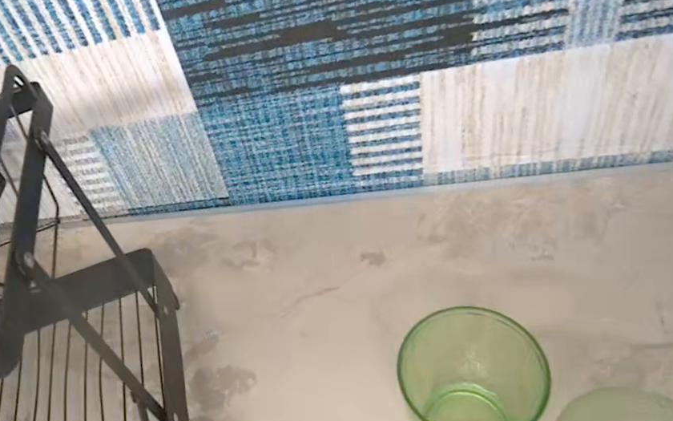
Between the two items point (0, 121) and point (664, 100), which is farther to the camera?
point (664, 100)

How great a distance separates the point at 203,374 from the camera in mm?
457

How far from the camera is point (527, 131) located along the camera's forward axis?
54.5 cm

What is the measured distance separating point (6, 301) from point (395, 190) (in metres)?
0.411

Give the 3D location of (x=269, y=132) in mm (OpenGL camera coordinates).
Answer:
(-71, 71, -548)

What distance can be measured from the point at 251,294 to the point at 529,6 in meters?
0.318

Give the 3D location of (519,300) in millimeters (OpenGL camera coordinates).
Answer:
(141, -70, -467)

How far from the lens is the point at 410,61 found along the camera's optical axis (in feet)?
1.629

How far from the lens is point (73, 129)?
1.795 feet

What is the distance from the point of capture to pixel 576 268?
480mm

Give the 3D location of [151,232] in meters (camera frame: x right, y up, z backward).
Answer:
(-0.209, -0.024, -0.579)

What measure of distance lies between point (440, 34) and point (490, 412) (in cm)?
28.1

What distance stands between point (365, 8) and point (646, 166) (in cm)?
28.6

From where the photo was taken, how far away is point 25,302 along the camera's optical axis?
23.0 cm

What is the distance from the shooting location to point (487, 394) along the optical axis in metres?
0.417

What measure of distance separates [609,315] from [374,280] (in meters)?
0.176

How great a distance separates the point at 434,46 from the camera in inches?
19.20

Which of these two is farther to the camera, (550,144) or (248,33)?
(550,144)

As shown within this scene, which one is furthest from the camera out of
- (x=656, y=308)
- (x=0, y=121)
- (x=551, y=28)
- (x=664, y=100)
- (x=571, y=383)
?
(x=664, y=100)

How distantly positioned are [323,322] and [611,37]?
0.309 metres

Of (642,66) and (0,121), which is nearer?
(0,121)

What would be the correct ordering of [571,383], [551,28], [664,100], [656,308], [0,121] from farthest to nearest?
[664,100], [551,28], [656,308], [571,383], [0,121]

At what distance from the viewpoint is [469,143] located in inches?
21.86
